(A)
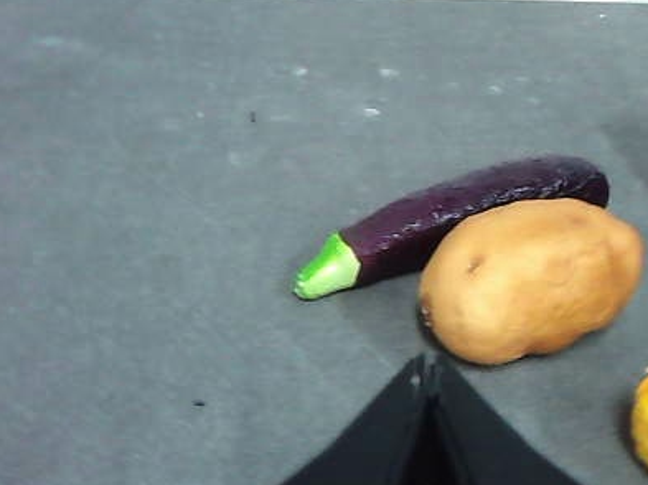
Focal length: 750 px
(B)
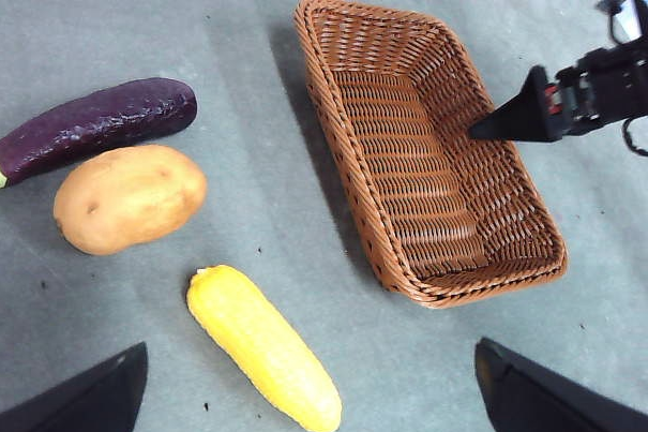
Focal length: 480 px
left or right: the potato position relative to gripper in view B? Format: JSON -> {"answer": "left"}
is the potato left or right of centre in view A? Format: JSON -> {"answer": "right"}
